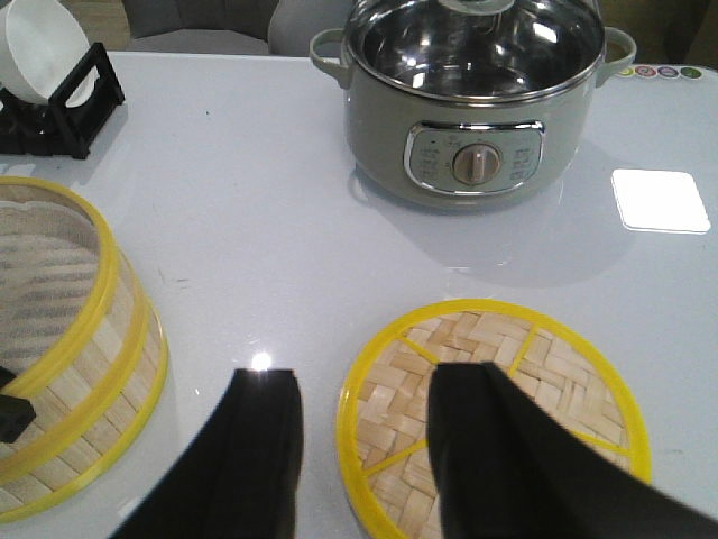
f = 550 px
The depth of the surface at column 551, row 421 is 3.3 in.
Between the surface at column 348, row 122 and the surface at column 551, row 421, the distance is 19.8 in.
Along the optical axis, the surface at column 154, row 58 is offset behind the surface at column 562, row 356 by 13.6 in.
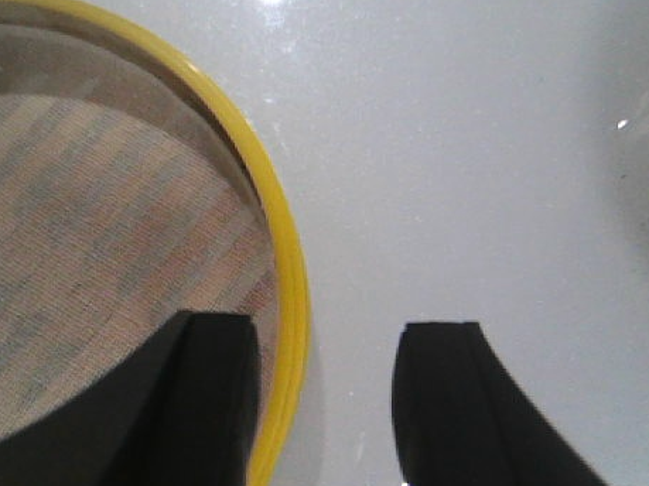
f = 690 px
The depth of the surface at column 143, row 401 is 3.3 in.
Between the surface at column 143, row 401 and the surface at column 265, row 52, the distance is 9.0 in.
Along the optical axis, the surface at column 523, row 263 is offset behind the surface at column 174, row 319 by 6.6 in.
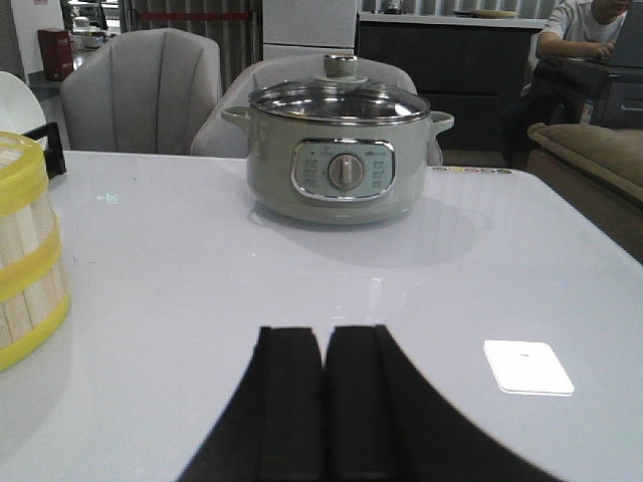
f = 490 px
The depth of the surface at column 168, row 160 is 33.9 in.
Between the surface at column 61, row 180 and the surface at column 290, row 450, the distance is 30.5 in.
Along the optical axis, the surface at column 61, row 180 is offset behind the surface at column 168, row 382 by 14.9 in.
